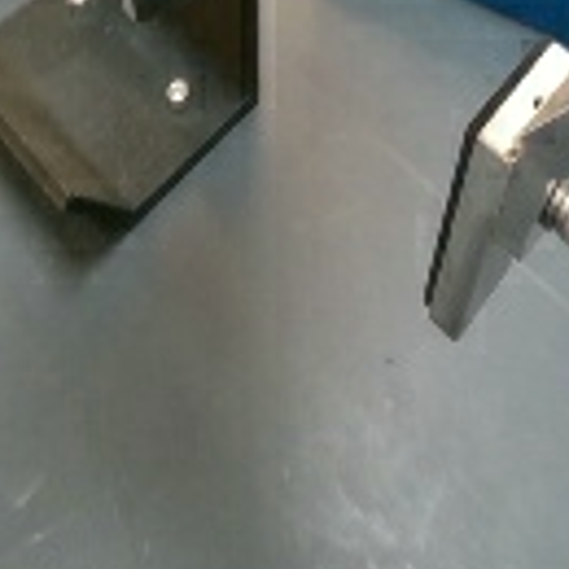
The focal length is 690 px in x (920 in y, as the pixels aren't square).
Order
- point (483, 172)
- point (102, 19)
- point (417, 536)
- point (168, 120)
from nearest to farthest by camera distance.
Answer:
point (483, 172), point (417, 536), point (168, 120), point (102, 19)

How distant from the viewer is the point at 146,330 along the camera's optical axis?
0.888ft

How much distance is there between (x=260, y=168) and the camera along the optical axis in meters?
0.307

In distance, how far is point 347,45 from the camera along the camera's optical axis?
1.124 ft

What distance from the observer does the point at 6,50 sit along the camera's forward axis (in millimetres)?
326

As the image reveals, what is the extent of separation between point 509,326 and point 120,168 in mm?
171

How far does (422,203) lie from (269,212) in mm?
67

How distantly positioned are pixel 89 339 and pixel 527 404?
6.67 inches

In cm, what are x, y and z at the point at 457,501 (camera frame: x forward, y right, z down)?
(24.5, 6.1, 5.7)

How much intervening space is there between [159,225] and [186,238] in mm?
13

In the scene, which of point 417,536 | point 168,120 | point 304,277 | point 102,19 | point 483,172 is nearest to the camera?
point 483,172

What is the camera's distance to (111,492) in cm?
24.3

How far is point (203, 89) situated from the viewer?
317 mm

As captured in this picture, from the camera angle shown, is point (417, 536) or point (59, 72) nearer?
point (417, 536)

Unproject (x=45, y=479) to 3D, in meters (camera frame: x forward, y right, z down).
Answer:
(0.244, -0.086, 0.052)

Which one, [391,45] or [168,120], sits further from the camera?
[391,45]

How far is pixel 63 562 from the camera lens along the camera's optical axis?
0.232 meters

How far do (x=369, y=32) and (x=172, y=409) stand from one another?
181 millimetres

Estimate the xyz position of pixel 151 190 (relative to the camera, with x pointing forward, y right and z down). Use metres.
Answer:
(0.292, -0.058, -0.031)

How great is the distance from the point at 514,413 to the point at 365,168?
0.103 metres

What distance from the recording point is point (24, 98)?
0.303 m

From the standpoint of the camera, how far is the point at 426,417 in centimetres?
25.8
